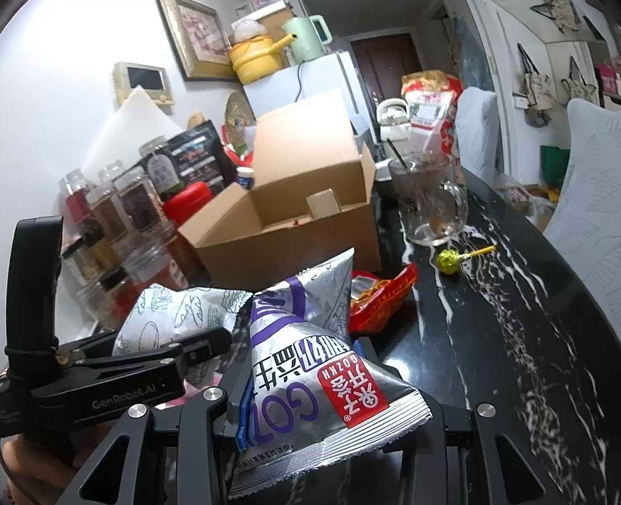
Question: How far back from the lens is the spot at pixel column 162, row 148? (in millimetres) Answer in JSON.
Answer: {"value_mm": 390}

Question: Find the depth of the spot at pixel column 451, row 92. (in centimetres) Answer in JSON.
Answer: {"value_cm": 32.7}

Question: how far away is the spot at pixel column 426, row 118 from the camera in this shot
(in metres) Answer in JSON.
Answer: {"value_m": 0.390}

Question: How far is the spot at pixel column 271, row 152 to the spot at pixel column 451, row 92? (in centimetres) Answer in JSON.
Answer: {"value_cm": 38.7}

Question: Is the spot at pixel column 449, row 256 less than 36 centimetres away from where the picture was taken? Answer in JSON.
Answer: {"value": true}

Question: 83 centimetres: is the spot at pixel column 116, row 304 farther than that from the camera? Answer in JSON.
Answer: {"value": false}

